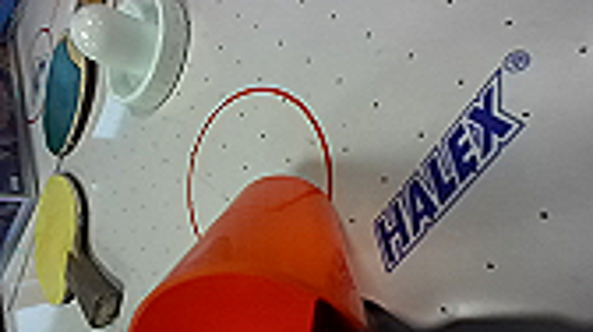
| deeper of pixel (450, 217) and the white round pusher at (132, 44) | white round pusher at (132, 44) |
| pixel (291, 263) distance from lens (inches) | 3.4 |
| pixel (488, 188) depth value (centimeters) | 12.2 |
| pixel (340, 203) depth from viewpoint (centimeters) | 16.1 |
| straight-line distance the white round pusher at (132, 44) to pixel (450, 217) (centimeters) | 25.9 |
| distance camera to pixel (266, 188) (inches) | 5.9 |
